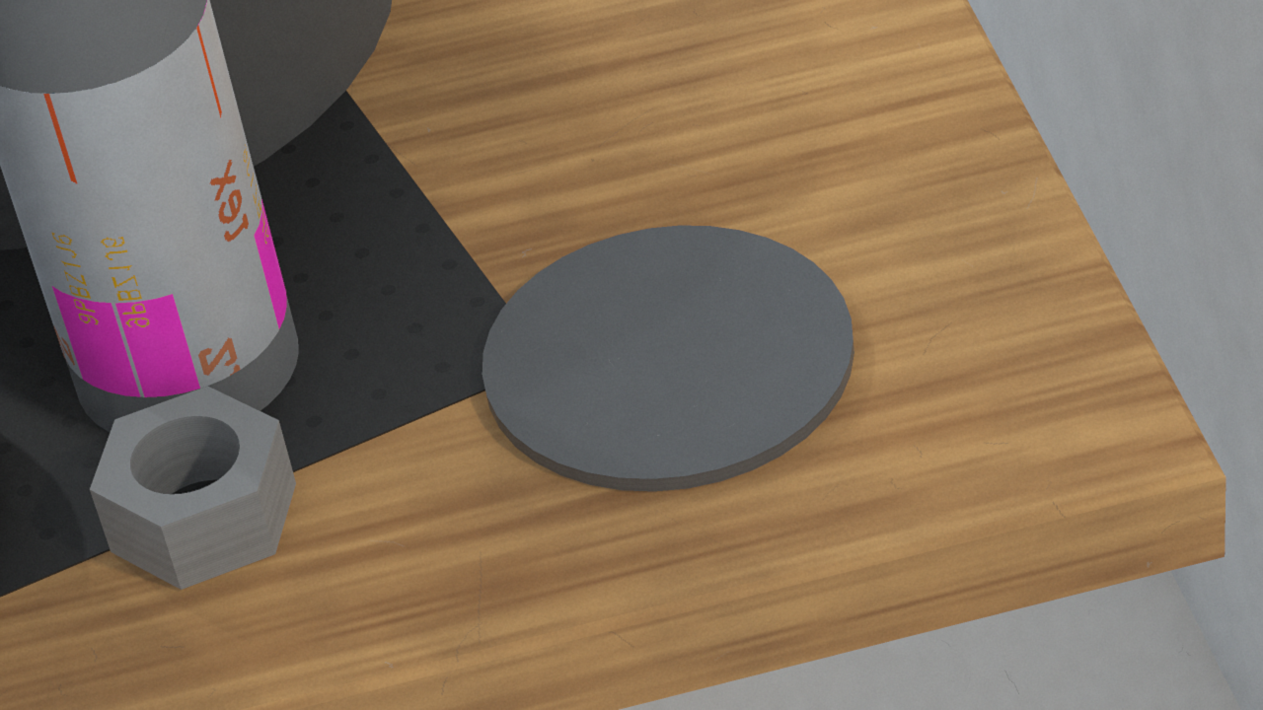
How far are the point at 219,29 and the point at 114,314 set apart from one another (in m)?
0.10

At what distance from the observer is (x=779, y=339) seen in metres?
0.71

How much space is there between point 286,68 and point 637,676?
20.3cm

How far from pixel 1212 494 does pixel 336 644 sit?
194mm

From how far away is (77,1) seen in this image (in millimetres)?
631

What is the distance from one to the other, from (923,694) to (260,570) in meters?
1.04

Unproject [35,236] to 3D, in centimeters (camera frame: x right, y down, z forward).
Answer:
(-13.3, -2.7, 68.2)

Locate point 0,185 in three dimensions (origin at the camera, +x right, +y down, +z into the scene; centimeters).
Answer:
(-15.7, -4.2, 75.9)

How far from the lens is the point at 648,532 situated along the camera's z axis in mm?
674

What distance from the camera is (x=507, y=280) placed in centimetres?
74.3

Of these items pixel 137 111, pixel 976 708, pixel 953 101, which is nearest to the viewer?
pixel 137 111

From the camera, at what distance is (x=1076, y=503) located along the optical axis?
66.6 centimetres

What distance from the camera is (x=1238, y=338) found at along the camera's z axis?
4.869 feet

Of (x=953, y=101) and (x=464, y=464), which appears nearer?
(x=464, y=464)

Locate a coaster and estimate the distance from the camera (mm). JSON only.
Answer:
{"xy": [668, 358], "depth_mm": 708}

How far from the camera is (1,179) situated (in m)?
0.76

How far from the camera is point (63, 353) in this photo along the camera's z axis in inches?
28.19

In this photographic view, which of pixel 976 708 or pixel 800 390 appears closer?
pixel 800 390
